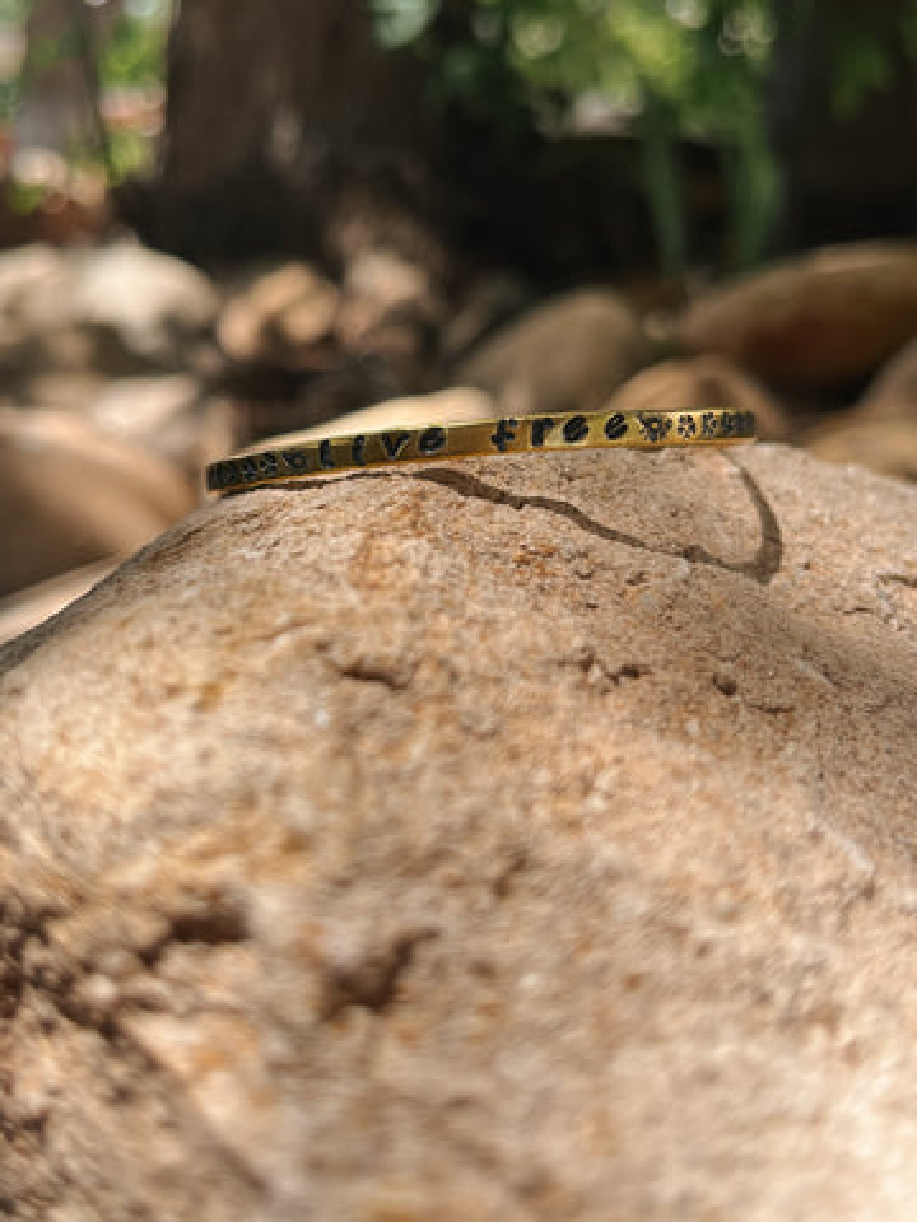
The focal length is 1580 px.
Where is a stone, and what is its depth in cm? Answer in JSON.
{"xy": [559, 355], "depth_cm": 72.6}
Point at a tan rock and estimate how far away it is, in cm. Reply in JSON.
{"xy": [398, 416], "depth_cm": 57.5}
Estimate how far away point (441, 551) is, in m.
0.347
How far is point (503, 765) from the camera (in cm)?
32.3
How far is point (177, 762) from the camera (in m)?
0.319
